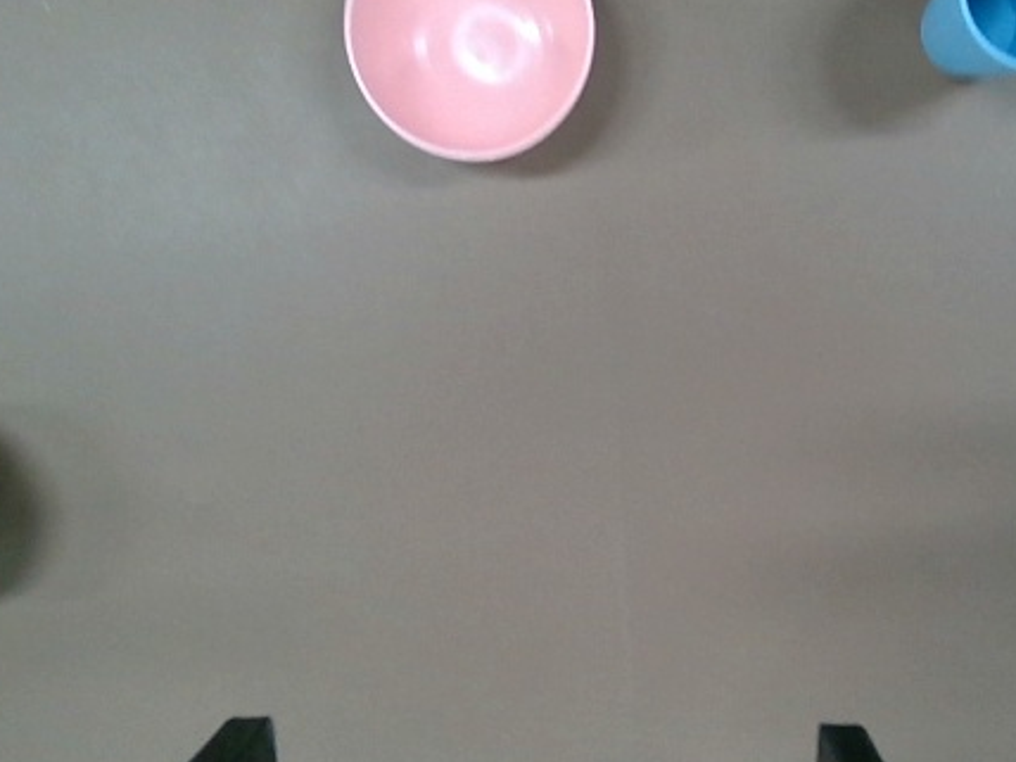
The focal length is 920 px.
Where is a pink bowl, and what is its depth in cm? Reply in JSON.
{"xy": [471, 13], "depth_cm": 52.7}
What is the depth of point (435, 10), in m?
0.52
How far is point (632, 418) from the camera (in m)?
0.58
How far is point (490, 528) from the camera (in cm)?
59.3
